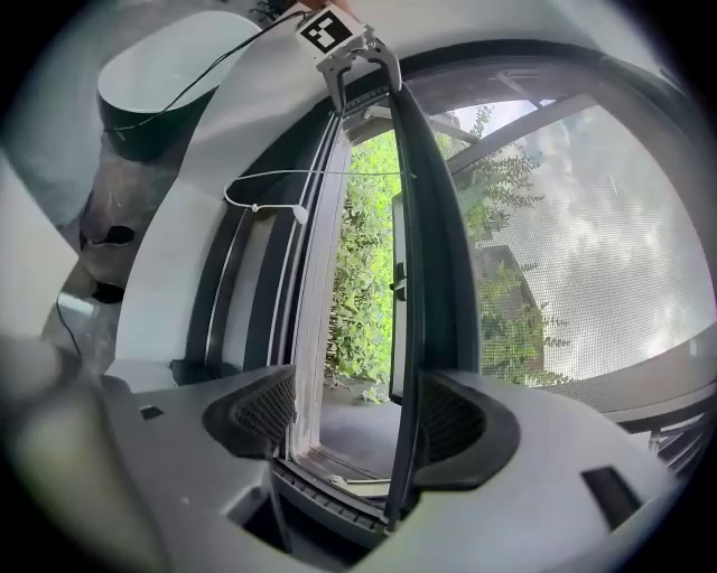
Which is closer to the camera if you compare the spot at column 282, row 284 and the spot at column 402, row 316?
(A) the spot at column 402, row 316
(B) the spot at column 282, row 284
B
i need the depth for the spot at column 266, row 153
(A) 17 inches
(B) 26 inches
A
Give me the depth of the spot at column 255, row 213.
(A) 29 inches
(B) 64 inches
A
